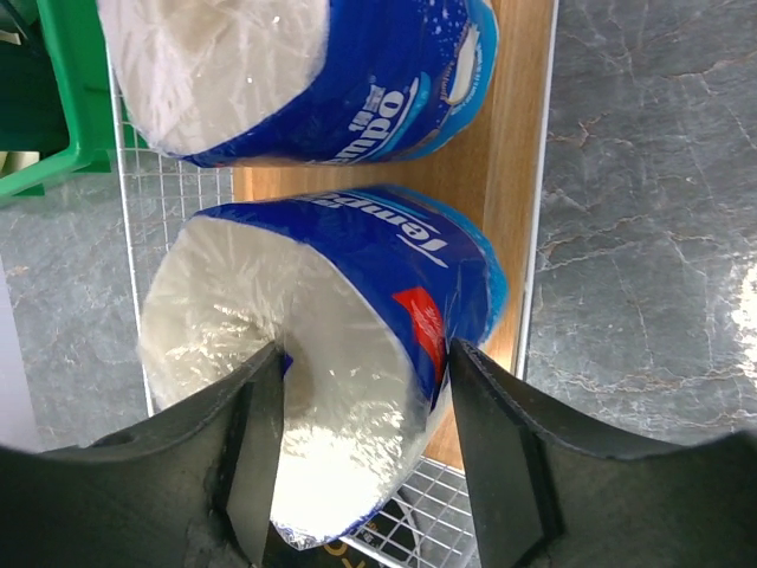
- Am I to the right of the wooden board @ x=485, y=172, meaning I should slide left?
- no
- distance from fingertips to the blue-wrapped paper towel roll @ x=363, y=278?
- 3.6 cm
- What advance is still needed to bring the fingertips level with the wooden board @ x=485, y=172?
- 9.4 cm
